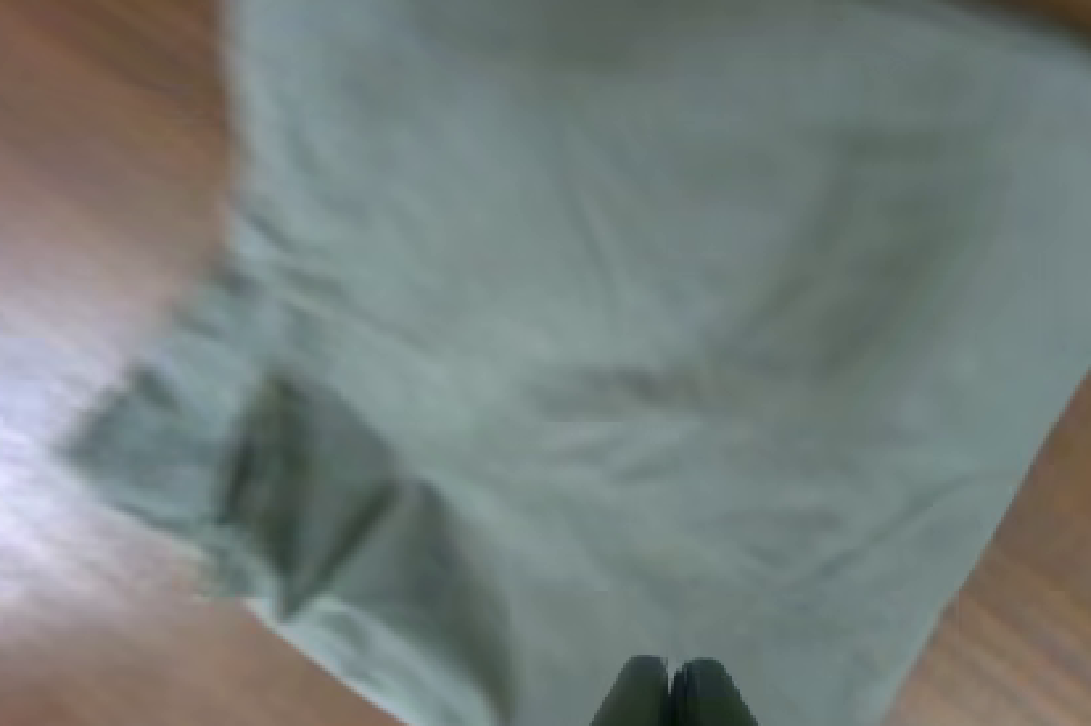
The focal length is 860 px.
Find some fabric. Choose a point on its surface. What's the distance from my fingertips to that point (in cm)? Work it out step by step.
Where the fingertips would meet: pixel (669, 702), depth: about 9.5 cm
Fabric: pixel (706, 209), depth: about 29.1 cm
Ahead = object depth - fingertip depth = 29.1 - 9.5 = 19.6 cm
Right of the fingertips: about 1.2 cm
Down from the fingertips: about -9.5 cm
Distance = sqrt(ahead^2 + right^2 + down^2) = sqrt(19.6^2 + 1.2^2 + (-9.5)^2) = 21.8 cm
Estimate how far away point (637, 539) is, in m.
0.290
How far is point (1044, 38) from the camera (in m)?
0.278
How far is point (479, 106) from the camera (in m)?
0.302
